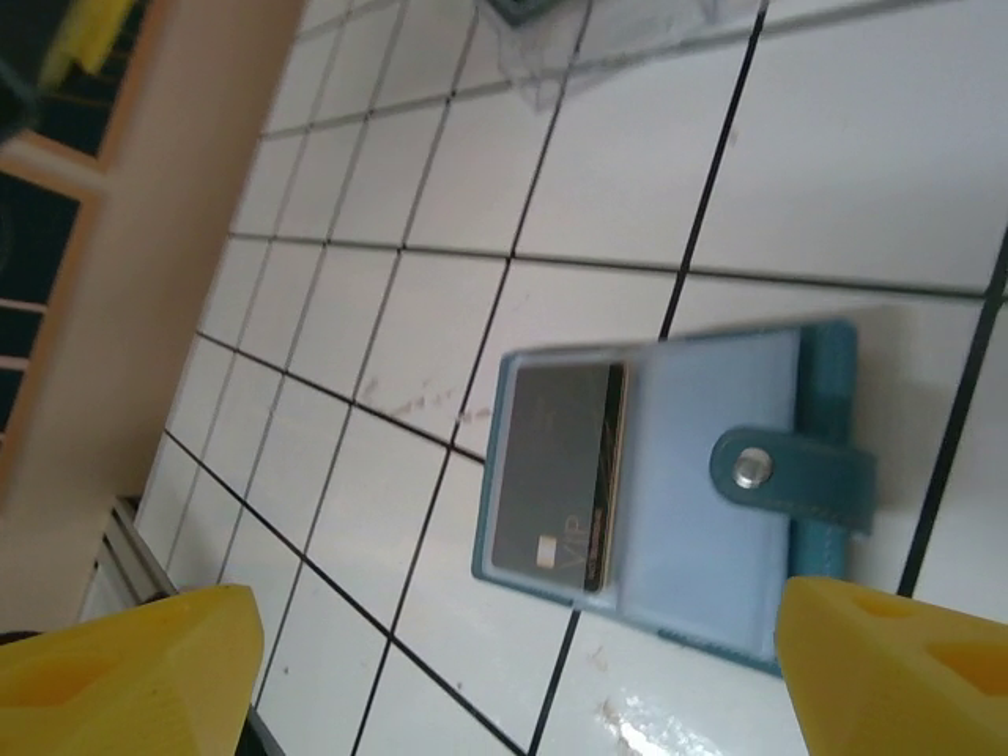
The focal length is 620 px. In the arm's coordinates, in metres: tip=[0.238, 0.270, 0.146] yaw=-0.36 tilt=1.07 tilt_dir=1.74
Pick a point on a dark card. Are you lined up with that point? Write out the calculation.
Dark card: pixel (550, 489)
Spot straight below the gripper: (821, 622)
Error right in the image ≈ -0.087 m
Error up in the image ≈ 0.053 m
Image right, in the arm's axes = (cos(yaw), sin(yaw)) = (cos(-0.36), sin(-0.36)) = (0.936, -0.352)
Image up, in the arm's axes = (-sin(yaw), cos(yaw)) = (0.352, 0.936)
Move = error right × image right + error up × image up = -0.087 × (0.936, -0.352) + 0.053 × (0.352, 0.936) = (-0.063, 0.080) m
Target = tip + move = (0.238, 0.270) + (-0.063, 0.080) = (0.175, 0.350) m
Distance to move = √((-0.063)² + 0.080²) = 0.102 m
Lined up (within 0.02 m)? 0.102 ≥ 0.02, so no
